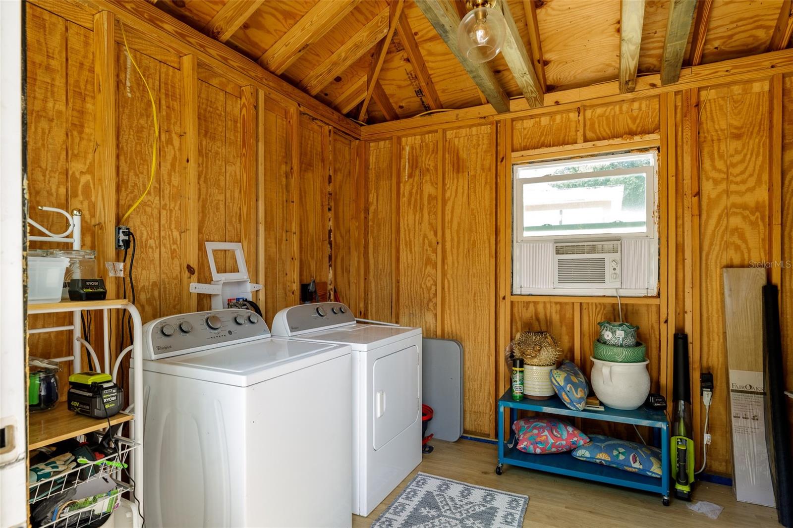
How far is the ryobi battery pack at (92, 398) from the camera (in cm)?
138.3
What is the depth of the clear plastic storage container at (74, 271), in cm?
156.8
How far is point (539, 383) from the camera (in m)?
2.72
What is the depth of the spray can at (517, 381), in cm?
273.4
